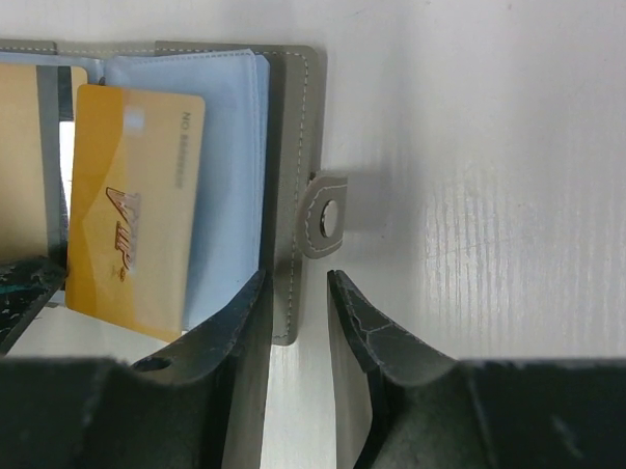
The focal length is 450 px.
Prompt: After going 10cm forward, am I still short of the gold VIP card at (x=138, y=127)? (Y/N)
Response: N

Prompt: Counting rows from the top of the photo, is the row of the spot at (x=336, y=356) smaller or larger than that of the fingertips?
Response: larger

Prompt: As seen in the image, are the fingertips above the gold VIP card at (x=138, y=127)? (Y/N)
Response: N

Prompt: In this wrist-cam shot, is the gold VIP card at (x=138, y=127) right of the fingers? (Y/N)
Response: N

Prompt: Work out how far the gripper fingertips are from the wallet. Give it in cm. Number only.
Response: 1.8

